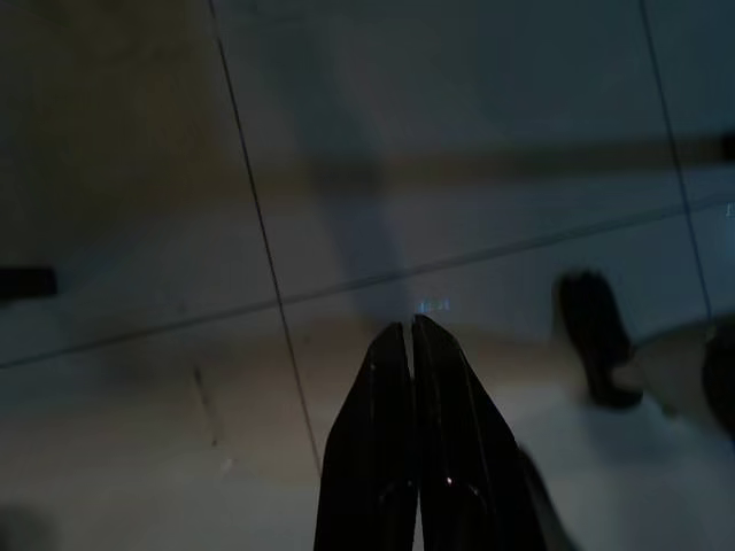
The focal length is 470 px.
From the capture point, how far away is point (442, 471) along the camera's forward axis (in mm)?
69

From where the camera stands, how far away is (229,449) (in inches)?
25.73

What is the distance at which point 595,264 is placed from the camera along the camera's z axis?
2.105ft

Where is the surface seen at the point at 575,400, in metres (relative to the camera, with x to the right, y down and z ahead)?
(0.282, 0.178, 0.645)

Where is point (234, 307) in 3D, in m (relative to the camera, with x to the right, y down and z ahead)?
(-0.197, 0.048, 0.650)

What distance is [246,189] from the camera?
65.0cm

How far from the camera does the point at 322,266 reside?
64.4 centimetres

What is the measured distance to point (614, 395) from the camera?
61.8 cm

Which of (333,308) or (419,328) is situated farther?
(333,308)

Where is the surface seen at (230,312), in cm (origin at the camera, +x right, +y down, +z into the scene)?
(-20.4, 5.6, 65.1)

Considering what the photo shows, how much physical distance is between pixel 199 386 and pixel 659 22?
82.0 cm

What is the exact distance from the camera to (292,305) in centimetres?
64.7

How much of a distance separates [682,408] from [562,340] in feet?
0.856

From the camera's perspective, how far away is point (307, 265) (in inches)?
25.38

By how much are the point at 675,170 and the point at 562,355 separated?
0.305 metres

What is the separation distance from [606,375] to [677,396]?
0.774 feet

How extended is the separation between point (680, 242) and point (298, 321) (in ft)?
1.792

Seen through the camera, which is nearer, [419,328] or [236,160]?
[419,328]

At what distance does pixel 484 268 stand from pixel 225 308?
36.7 centimetres

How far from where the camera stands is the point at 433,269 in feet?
2.108
